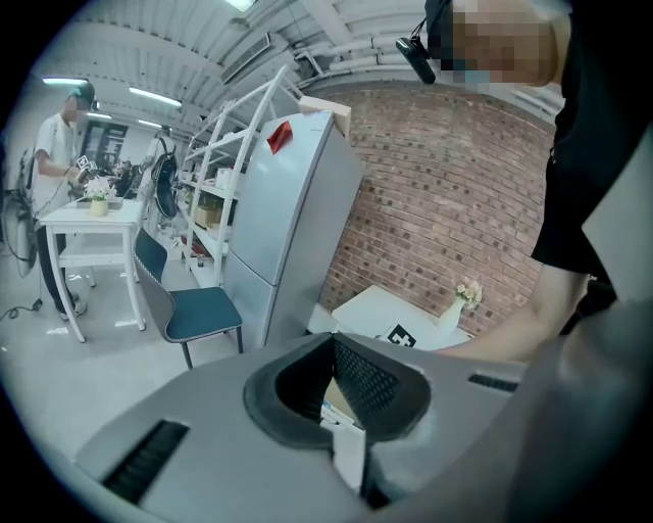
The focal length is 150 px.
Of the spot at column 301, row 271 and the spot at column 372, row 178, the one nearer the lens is the spot at column 301, row 271.
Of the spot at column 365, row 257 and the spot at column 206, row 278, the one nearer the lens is the spot at column 365, row 257.
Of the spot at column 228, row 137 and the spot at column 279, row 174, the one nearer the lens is the spot at column 279, row 174.
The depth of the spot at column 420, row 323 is 728 millimeters.
